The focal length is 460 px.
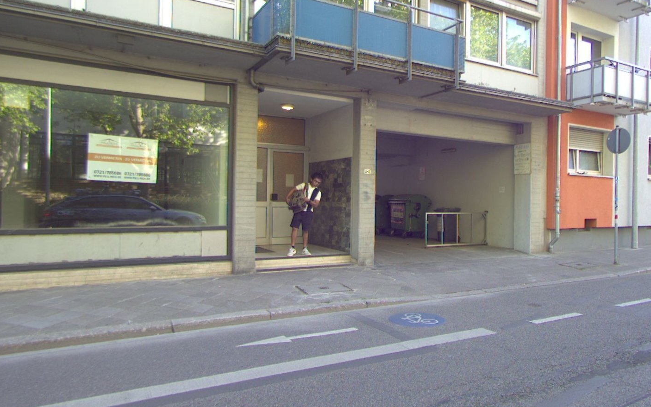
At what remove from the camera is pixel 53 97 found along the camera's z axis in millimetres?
8108

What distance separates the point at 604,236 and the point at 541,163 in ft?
11.6

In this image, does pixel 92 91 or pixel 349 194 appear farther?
pixel 349 194

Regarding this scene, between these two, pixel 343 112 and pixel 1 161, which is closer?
pixel 343 112

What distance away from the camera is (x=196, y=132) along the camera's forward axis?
11.0 metres

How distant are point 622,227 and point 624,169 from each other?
1.77 metres

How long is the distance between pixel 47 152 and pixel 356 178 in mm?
14613

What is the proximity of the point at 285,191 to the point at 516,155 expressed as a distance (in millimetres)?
6672

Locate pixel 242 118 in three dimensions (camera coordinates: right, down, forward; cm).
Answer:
(-148, -147, 831)

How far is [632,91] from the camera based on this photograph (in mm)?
11695

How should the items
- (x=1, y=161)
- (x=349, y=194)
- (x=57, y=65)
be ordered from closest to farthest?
(x=57, y=65) → (x=349, y=194) → (x=1, y=161)

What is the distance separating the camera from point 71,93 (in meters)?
7.65

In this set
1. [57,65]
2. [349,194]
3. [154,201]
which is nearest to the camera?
[57,65]

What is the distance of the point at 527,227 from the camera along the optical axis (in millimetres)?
11770

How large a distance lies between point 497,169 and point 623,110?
416 centimetres

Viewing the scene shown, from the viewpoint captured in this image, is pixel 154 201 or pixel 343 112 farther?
pixel 154 201

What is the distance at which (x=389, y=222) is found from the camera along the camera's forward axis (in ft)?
52.5

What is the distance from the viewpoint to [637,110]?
13624mm

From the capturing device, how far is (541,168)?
1192cm

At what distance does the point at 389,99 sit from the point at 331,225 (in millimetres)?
2956

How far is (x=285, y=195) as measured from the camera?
9.25m

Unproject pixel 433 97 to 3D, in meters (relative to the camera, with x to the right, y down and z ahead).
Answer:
(2.46, -2.33, 10.20)

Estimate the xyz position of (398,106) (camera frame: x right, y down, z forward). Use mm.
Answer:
(1712, -2163, 10448)
